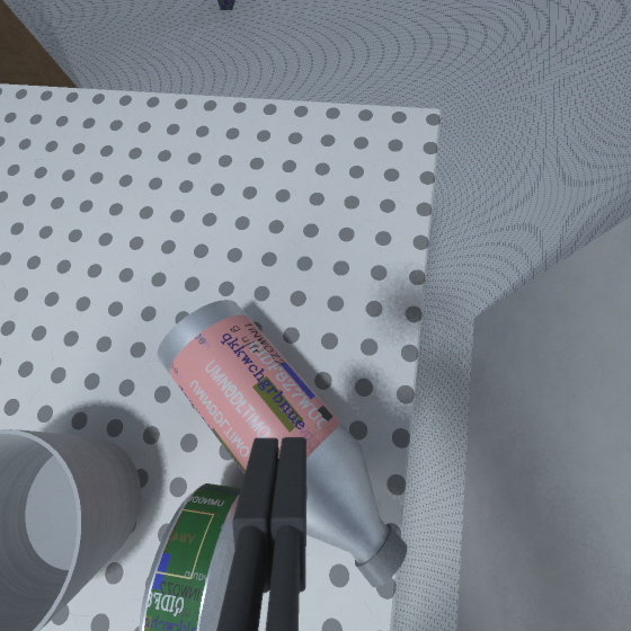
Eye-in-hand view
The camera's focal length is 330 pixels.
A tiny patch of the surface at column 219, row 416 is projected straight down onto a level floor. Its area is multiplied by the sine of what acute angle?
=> 58°.
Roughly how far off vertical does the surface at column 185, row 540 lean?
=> 54°.
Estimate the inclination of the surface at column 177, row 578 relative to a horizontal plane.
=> 15°.
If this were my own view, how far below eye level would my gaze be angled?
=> 75°.
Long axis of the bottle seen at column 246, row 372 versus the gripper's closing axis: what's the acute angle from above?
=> 49°.
